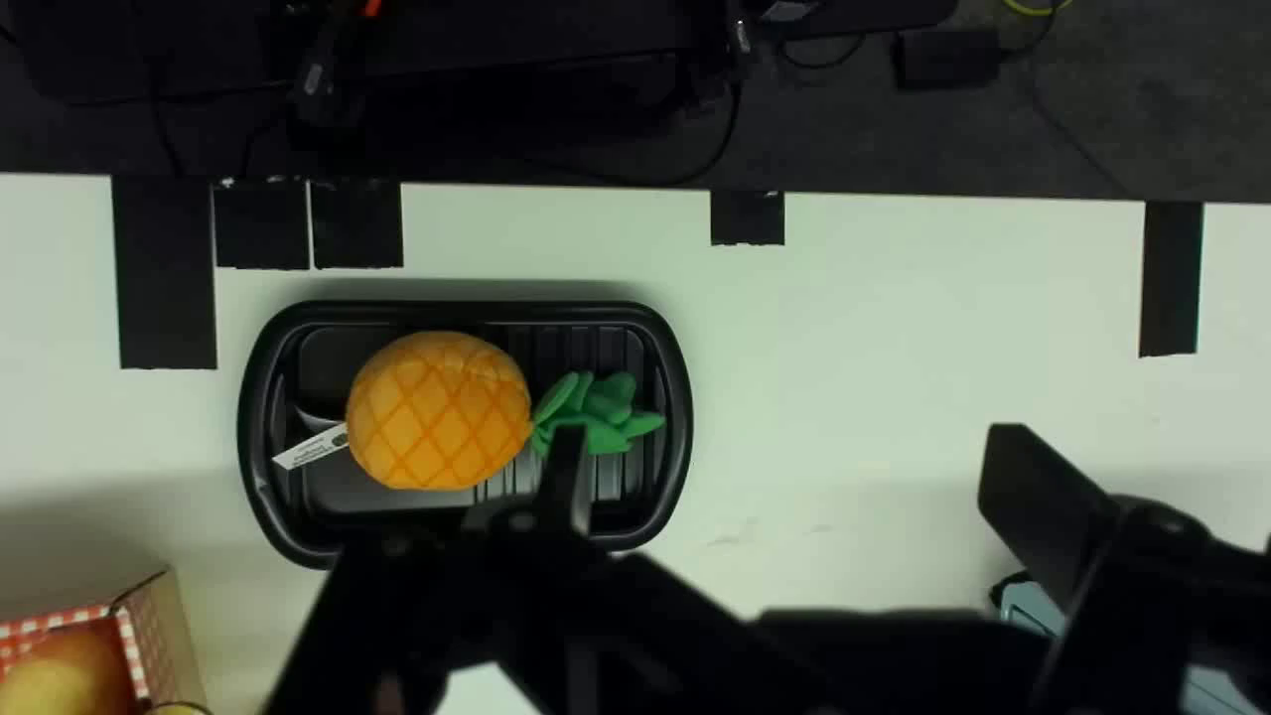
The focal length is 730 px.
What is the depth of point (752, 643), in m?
0.080
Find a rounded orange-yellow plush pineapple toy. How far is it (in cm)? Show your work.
Pixel: (439, 398)
Endpoints: (347, 411), (529, 411)
Size in pixels = 529 - 347 = 182 px
Physical size: about 9.1 cm
Distance from the camera = focal length * physical size / size in pixels = 730 * 9.1 / 182 = 36.5 cm
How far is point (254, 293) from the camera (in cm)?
41.9
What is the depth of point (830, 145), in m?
1.205
